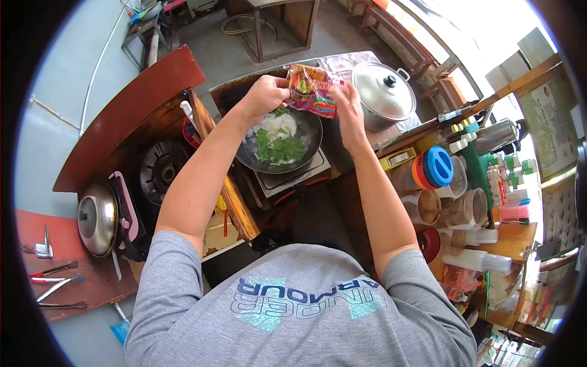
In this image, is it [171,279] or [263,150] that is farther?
[263,150]

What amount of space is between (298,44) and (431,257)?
7.846 ft

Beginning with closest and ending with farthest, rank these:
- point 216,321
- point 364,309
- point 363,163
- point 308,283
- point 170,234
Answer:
point 216,321 → point 364,309 → point 170,234 → point 308,283 → point 363,163

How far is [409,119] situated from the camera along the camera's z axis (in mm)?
877

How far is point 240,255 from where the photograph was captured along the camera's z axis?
100.6 centimetres

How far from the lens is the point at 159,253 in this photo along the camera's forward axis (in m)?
0.205

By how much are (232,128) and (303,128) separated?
41.4 centimetres

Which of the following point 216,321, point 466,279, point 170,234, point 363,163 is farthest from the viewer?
point 466,279

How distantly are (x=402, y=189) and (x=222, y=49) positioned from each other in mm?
2270

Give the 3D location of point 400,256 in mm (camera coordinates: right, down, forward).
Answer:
(177, 123, 298)

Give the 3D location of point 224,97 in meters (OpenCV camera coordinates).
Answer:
(-0.254, -0.297, 0.520)

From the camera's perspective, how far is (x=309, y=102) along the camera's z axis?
34.9 cm

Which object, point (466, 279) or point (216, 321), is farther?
point (466, 279)

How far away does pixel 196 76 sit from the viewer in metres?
0.483

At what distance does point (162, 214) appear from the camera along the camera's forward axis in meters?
0.252

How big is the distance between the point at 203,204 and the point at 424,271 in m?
0.387

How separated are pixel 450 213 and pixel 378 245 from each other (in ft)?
1.897

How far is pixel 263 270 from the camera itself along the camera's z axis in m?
0.297

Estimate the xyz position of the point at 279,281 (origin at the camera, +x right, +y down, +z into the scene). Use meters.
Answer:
(-0.039, 0.150, 0.281)

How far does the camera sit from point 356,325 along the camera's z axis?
0.176m

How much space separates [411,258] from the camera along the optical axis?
0.923 ft

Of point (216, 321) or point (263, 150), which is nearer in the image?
point (216, 321)

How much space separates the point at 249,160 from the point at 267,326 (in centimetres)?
52.6
